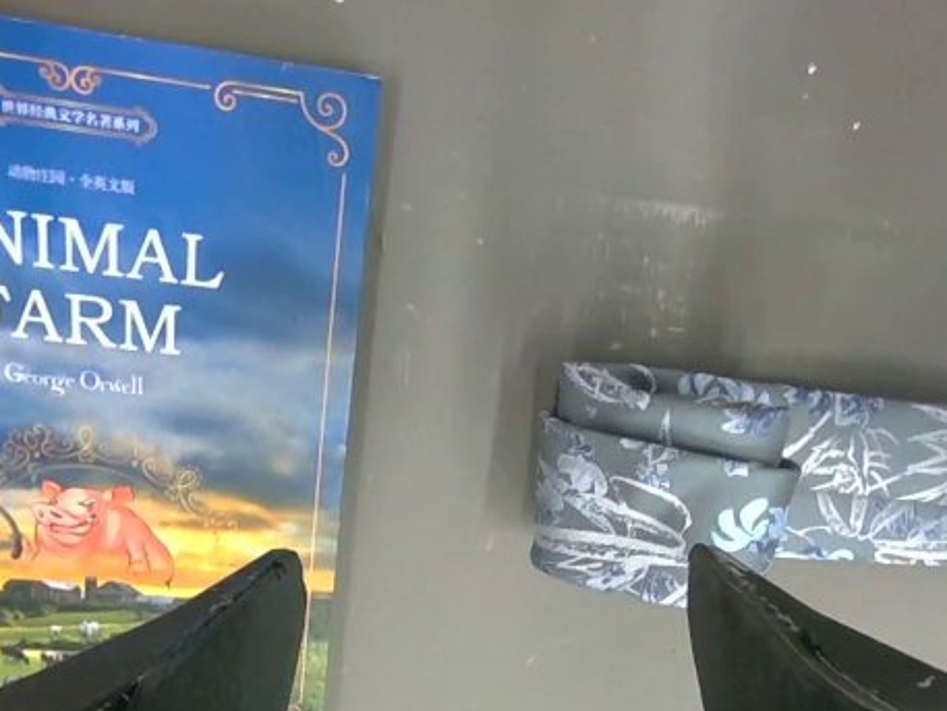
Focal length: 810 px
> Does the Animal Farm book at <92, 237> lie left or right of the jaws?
Left.
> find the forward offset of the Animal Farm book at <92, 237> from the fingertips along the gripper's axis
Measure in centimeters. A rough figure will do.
Approx. 9 cm.
